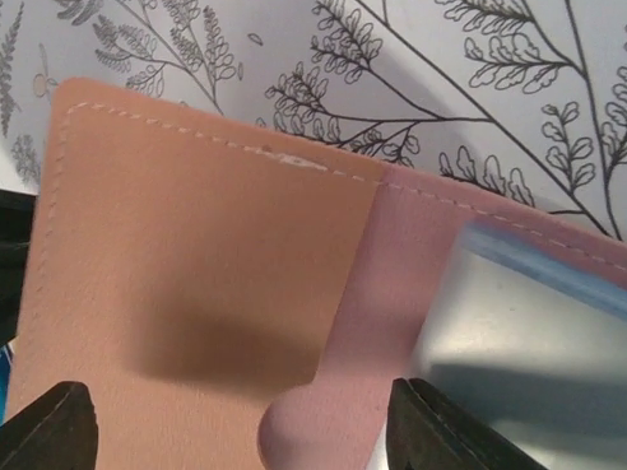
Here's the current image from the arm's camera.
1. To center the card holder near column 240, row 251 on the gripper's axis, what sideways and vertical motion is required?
left 0.2 cm, then up 2.2 cm
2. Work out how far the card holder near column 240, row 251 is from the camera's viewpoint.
10.0 cm
